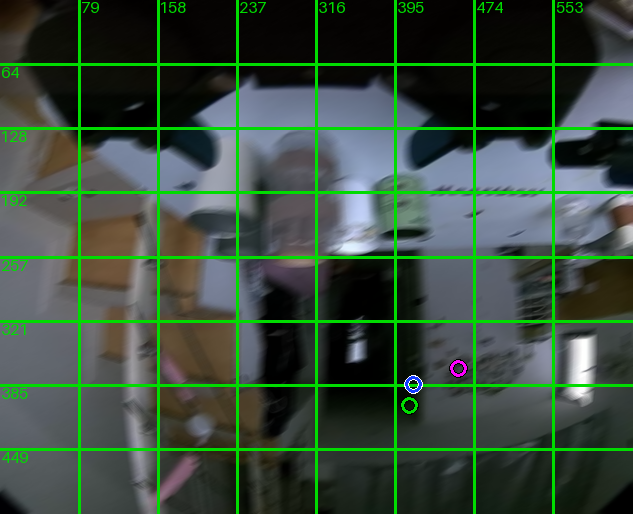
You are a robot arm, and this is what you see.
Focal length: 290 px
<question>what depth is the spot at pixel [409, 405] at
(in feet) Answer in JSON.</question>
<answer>{"estimate_ft": 9.6}</answer>
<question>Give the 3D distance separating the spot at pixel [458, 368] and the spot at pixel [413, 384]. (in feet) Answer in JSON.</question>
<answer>{"estimate_ft": 2.0}</answer>
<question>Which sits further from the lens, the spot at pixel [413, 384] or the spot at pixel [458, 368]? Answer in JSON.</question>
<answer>{"estimate": "spot at pixel [413, 384]"}</answer>
